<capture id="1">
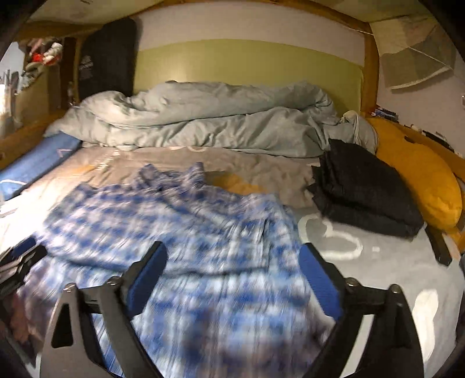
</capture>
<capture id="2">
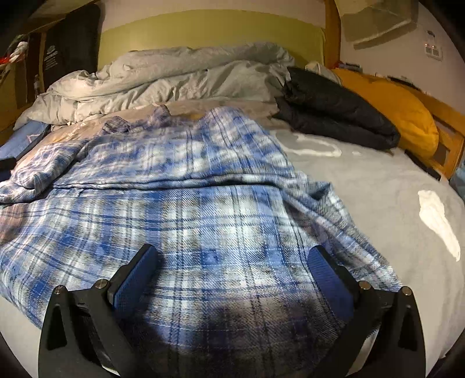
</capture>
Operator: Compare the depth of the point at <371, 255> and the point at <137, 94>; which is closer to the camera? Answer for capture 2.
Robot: the point at <371, 255>
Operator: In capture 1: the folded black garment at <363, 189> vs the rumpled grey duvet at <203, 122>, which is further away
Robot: the rumpled grey duvet
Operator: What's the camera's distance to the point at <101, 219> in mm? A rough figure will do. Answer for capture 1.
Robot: 278 mm
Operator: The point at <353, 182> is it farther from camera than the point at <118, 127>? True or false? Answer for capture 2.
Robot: false
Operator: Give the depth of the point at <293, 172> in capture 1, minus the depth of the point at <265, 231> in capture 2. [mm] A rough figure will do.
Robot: 401 mm
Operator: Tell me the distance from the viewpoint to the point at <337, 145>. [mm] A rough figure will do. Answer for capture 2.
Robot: 284 mm
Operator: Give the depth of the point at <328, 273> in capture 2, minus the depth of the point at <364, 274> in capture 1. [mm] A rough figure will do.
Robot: -130 mm
